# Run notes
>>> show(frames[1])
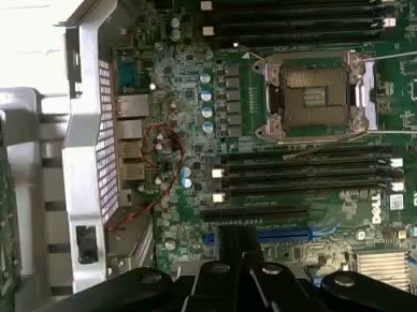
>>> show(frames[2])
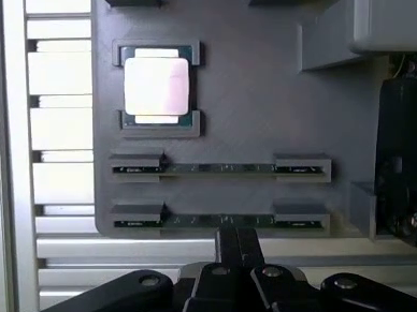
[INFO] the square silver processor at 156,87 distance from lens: 275 mm
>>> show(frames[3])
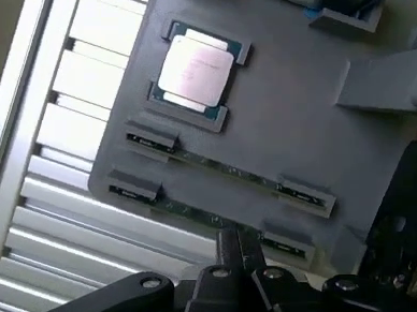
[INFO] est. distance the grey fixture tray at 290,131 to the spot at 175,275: 133 mm
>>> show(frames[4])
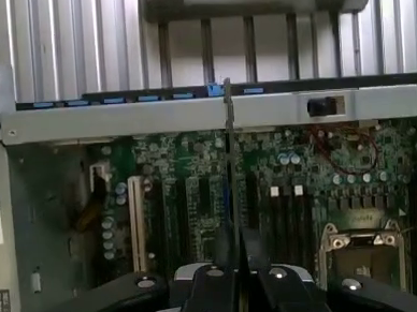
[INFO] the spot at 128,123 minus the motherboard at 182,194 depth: -154 mm
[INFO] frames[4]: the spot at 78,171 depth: 356 mm
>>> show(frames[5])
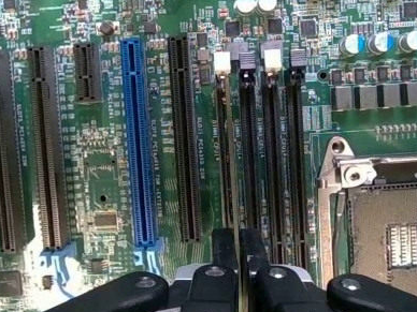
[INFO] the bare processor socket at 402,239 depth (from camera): 195 mm
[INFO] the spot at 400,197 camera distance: 193 mm
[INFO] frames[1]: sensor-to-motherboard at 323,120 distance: 359 mm
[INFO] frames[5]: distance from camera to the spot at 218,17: 185 mm
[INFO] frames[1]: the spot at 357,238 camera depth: 372 mm
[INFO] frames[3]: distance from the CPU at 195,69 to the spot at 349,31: 100 mm
